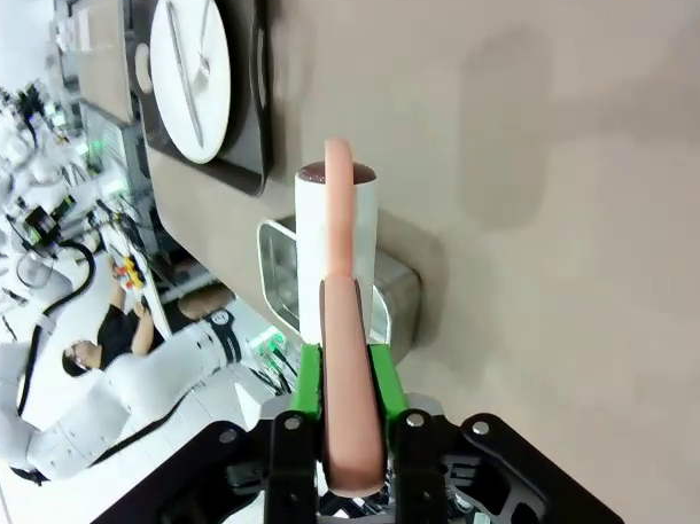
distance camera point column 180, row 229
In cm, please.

78.2 centimeters

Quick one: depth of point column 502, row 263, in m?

0.294 meters

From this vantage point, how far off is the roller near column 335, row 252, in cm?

19.1 centimeters

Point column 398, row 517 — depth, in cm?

7.7 centimeters

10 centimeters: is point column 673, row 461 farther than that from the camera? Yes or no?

yes

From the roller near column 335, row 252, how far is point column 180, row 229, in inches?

26.8 inches

